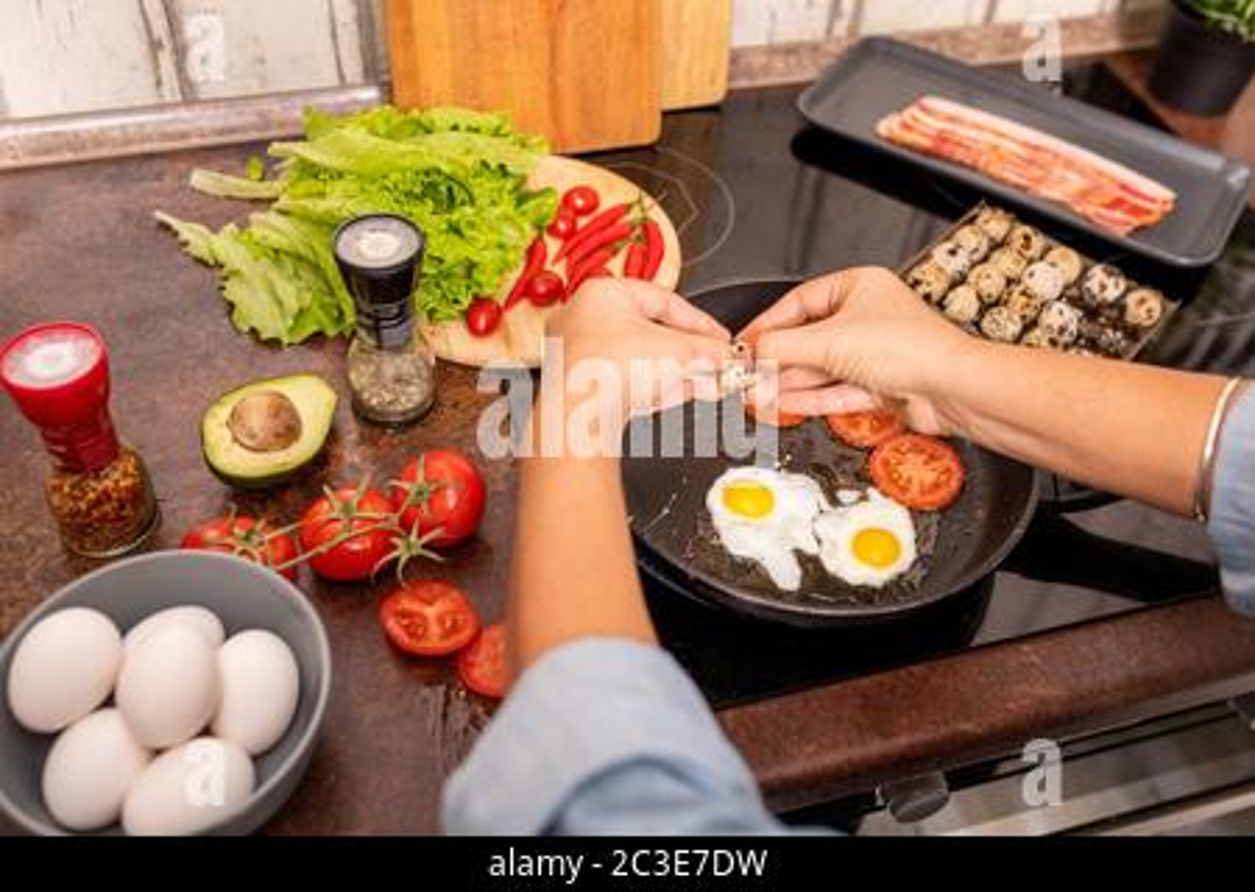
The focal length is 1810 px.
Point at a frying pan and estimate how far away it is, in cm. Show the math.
Pixel: (835, 466)
Endpoints: (626, 455), (1005, 556)
Span in pixels = √((1005 − 626)² + (556 − 455)²) = 392 px
Actual span ≈ 23.4 cm
Distance from the camera = focal length × actual span / span in pixels = 1810 × 23.4 / 392 = 108.0 cm
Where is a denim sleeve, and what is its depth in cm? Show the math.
Pixel: (603, 754)
Endpoints: (472, 754), (737, 754)
Span in pixels = 737 − 472 = 265 px
Actual span ≈ 11.7 cm
Distance from the camera = focal length × actual span / span in pixels = 1810 × 11.7 / 265 = 79.9 cm
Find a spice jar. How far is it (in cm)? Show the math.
Pixel: (386, 319)
Endpoints: (375, 216), (397, 422)
Span in pixels = √((397 − 375)² + (422 − 216)²) = 207 px
Actual span ≈ 12.3 cm
Distance from the camera = focal length × actual span / span in pixels = 1810 × 12.3 / 207 = 107.6 cm
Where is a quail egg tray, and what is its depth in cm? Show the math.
Pixel: (1033, 288)
Endpoints: (918, 255), (1161, 327)
Span in pixels = √((1161 − 918)² + (327 − 255)²) = 253 px
Actual span ≈ 16.9 cm
Distance from the camera = focal length × actual span / span in pixels = 1810 × 16.9 / 253 = 120.9 cm
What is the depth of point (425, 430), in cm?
112.5
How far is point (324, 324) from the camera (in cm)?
116.1
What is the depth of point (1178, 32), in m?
1.397
